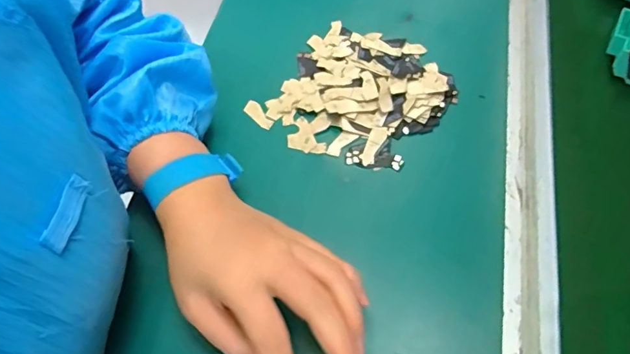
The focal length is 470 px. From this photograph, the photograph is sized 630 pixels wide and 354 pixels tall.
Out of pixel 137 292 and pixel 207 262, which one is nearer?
pixel 207 262

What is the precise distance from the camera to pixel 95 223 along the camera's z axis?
258 millimetres

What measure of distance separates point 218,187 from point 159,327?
126 millimetres

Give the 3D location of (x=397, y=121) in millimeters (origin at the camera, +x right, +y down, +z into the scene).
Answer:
(71, -49, 407)

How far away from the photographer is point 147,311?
1.223 feet

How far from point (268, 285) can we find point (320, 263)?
0.107 ft

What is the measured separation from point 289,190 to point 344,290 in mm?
149

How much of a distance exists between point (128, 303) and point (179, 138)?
13.8cm

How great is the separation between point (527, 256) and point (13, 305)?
1.044 feet

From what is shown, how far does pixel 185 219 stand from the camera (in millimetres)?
311

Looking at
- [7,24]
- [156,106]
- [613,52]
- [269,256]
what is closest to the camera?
[7,24]

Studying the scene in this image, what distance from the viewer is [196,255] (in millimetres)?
291

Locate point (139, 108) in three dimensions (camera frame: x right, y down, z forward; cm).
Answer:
(-12.5, -4.9, 33.4)

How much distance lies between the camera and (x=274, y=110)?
432mm

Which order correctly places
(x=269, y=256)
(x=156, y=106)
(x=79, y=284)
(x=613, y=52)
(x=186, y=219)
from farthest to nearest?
(x=613, y=52), (x=156, y=106), (x=186, y=219), (x=269, y=256), (x=79, y=284)

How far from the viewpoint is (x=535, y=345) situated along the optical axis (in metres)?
0.32

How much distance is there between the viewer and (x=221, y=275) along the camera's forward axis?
0.28 metres

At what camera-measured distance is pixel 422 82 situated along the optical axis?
0.42 metres

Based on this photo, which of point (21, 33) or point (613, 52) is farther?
point (613, 52)

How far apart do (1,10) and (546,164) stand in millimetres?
381

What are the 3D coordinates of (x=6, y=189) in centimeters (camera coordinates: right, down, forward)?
(-14.2, 0.5, 21.8)

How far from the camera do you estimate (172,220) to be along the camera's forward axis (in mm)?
316

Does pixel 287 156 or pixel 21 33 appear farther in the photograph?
pixel 287 156
